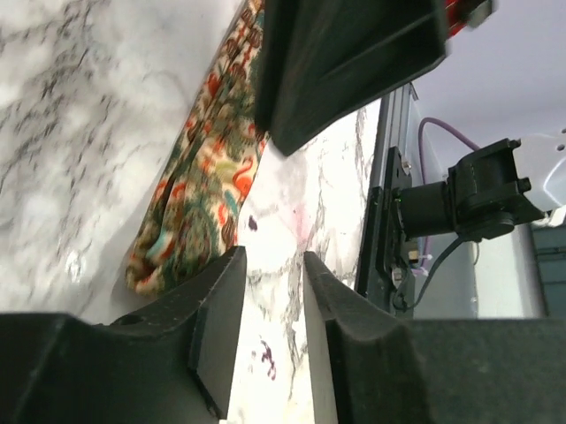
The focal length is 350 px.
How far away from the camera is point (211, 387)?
3.72 inches

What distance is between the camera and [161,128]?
17.2cm

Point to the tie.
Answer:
[203, 177]

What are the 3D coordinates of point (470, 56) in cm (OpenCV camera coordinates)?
(29.9, -25.6, 55.1)

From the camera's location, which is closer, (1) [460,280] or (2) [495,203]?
(2) [495,203]

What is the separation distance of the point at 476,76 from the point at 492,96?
51 millimetres

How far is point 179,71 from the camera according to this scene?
0.187 metres

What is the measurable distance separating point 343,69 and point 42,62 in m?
0.117

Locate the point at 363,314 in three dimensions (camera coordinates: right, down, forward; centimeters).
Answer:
(1.8, 2.3, 8.0)

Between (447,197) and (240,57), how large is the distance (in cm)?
27.9

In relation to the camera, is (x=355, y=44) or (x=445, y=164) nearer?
(x=355, y=44)

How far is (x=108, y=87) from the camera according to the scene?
0.498ft

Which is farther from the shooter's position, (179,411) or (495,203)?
(495,203)

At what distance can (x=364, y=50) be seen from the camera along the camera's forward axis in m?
0.130

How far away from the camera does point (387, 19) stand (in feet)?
0.418

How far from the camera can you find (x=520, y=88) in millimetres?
569

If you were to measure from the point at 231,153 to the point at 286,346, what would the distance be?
127 millimetres

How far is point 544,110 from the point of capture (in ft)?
1.920
